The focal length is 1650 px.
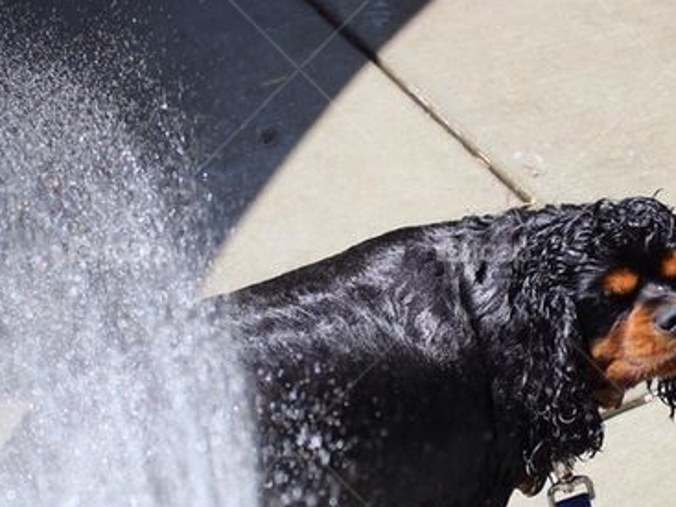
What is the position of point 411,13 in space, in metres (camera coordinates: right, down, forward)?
(0.24, -0.79, 5.45)

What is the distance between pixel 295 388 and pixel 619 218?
0.64 m

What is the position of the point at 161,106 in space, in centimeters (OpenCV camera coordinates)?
(-53, -44, 505)

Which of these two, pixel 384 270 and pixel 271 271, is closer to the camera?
pixel 384 270

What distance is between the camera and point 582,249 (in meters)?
2.84

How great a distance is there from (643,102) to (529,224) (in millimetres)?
2115

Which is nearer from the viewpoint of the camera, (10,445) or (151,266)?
(10,445)

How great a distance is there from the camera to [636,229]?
2862 millimetres

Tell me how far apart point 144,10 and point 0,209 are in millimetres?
1135

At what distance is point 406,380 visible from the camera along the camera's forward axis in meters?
2.93

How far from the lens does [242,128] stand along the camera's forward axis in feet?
16.3

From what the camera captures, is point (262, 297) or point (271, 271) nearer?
point (262, 297)

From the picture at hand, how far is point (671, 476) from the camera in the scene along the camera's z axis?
3726 mm

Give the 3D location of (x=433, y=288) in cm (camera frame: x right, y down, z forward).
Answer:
(17, 6, 301)

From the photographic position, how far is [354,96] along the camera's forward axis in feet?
16.7

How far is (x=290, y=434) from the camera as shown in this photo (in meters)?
2.90

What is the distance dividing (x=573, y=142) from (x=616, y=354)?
202cm

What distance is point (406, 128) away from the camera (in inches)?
195

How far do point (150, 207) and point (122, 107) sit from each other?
0.49 meters

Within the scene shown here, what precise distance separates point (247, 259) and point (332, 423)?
158 cm

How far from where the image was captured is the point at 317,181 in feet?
15.5
